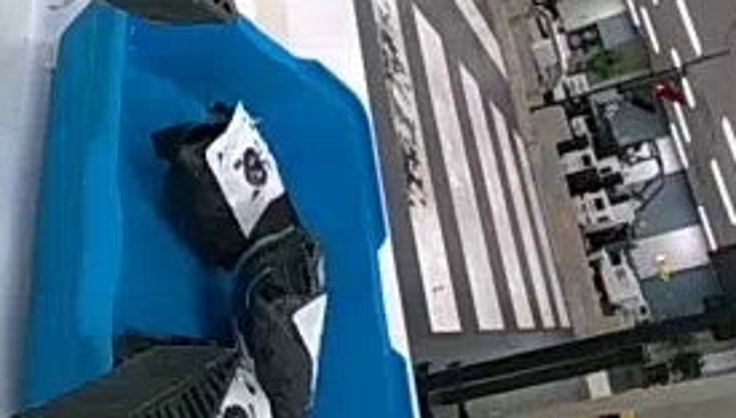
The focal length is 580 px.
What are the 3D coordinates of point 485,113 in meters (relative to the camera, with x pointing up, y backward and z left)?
(0.879, -5.244, -1.091)

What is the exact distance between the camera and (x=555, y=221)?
7.185 m

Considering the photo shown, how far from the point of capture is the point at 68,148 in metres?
0.265

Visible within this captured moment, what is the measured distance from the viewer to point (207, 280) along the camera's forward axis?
374mm

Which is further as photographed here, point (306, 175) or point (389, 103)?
point (389, 103)

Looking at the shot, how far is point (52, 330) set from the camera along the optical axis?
23.8 centimetres

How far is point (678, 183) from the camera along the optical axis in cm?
1007.5

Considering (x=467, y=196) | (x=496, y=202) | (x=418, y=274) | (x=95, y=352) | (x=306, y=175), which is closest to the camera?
(x=95, y=352)

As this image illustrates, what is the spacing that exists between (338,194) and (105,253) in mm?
236

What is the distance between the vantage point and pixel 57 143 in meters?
0.278

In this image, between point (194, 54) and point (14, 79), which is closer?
point (14, 79)

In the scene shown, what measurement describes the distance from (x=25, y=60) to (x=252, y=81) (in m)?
0.134

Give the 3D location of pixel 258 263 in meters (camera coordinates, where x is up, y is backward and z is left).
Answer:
(-0.029, -0.320, 0.057)

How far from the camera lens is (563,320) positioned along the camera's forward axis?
585.2 cm

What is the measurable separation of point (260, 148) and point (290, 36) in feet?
0.797

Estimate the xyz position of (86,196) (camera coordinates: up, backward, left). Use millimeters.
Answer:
(5, -238, 106)

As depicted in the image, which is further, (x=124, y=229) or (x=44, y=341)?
(x=124, y=229)

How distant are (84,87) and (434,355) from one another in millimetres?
2527

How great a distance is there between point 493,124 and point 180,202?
5.304 m

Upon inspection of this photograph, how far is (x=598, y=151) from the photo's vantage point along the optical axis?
957.9 centimetres

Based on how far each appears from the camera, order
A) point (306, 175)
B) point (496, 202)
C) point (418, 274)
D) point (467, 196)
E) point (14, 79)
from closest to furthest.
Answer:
point (14, 79), point (306, 175), point (418, 274), point (467, 196), point (496, 202)

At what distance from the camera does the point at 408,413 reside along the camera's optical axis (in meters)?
0.397

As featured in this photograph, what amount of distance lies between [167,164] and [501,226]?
4.314 meters
